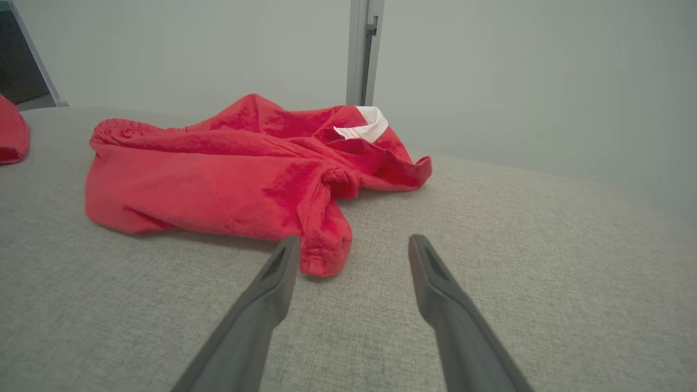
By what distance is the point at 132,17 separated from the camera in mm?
637

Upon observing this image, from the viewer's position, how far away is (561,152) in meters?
0.593

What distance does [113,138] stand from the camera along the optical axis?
0.241m

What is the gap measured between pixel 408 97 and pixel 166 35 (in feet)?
2.019

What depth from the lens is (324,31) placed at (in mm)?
573

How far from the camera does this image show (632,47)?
1.494 feet

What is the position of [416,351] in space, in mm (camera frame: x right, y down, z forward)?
(35, 68, 138)

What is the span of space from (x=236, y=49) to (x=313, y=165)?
629mm

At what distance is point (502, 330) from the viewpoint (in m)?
0.152

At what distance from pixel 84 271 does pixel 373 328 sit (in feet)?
0.588

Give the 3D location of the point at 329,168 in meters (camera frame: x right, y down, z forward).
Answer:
(-0.014, -0.035, 0.190)

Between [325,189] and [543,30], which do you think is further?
[543,30]

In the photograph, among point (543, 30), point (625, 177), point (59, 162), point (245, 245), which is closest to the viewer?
point (245, 245)

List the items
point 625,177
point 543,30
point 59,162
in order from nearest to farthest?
point 59,162
point 543,30
point 625,177

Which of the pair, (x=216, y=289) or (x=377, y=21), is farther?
(x=377, y=21)

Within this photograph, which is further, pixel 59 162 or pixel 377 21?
pixel 377 21

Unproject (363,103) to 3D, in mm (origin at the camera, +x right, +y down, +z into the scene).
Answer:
(37, -282, 655)

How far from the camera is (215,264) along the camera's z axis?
0.547 feet

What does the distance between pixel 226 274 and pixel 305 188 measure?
0.234 feet

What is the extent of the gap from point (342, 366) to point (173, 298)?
0.101m

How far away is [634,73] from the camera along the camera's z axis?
0.476 meters

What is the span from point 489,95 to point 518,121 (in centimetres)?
8.8

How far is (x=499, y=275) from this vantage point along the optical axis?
18.5cm
